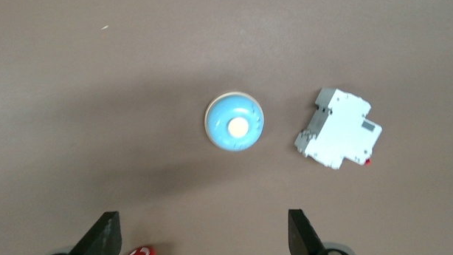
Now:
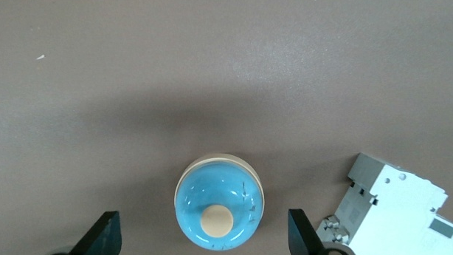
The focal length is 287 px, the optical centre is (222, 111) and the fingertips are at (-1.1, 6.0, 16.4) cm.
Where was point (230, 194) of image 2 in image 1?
[244, 111]
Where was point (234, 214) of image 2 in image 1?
[249, 122]
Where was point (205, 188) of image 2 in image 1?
[227, 110]
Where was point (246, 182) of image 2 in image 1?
[252, 105]
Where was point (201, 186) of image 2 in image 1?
[224, 110]
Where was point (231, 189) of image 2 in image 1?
[244, 108]
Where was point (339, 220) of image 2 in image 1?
[310, 129]
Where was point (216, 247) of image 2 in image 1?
[237, 146]
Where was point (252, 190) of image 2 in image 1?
[257, 109]
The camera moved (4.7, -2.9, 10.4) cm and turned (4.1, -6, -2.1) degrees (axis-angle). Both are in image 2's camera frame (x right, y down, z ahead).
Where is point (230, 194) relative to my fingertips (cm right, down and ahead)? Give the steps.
Match in image 1: (244, 111)
Lens distortion: small
Without the rotation = (244, 111) rotated by (-4.1, 6, 2.1) degrees = (274, 133)
Shift in y = 133 − 194 = -61 px
Pixels from centre = 133 − 111 = 22 px
Depth = (focal length × move down − pixels from centre × move ahead) ÷ shift = (287 × (-2.9) − 22 × 10.4) ÷ (-61) = (-832.3 − 228.8) ÷ (-61) = -1061.1 ÷ (-61) = 17.4 cm
Right of the camera = (x − centre x) × depth ÷ focal length = (230 − 222) × 17.4 ÷ 287 = 0.5 cm
Down from the camera = (y − centre y) × depth ÷ focal length = (194 − 111) × 17.4 ÷ 287 = 5.0 cm
From the fingertips = (right, down, depth) − fingertips = (0.5, 5.0, 17.4) − (-1.1, 6.0, 16.4) = (1.6, -1.0, 1.0) cm
Between the fingers? maybe
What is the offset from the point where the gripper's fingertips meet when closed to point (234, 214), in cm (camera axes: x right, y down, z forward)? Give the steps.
Match in image 1: (249, 122)
Lens distortion: small
Without the rotation = (249, 122) rotated by (-4.1, 6, 2.1) degrees = (279, 145)
Shift in y = 145 − 214 = -69 px
Pixels from centre = 145 − 111 = 34 px
Depth = (focal length × move down − pixels from centre × move ahead) ÷ shift = (287 × (-2.9) − 34 × 10.4) ÷ (-69) = (-832.3 − 353.6) ÷ (-69) = -1185.9 ÷ (-69) = 17.2 cm
Right of the camera = (x − centre x) × depth ÷ focal length = (234 − 222) × 17.2 ÷ 287 = 0.7 cm
Down from the camera = (y − centre y) × depth ÷ focal length = (214 − 111) × 17.2 ÷ 287 = 6.2 cm
From the fingertips = (right, down, depth) − fingertips = (0.7, 6.2, 17.2) − (-1.1, 6.0, 16.4) = (1.8, 0.2, 0.8) cm
Between the fingers? maybe
